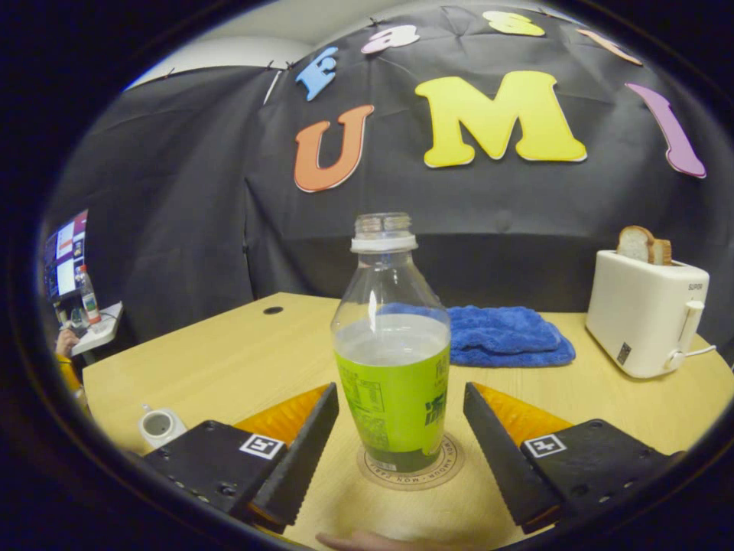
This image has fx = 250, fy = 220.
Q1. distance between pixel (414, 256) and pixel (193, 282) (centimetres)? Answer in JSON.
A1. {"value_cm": 89.3}

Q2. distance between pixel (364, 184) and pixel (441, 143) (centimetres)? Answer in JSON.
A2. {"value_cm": 23.3}

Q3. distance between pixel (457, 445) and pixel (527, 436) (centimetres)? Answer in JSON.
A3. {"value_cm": 13.6}

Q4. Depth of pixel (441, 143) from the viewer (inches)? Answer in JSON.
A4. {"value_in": 18.3}

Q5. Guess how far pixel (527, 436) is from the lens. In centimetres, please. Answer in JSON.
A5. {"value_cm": 6.3}

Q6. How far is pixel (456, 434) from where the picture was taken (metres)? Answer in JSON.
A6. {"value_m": 0.175}

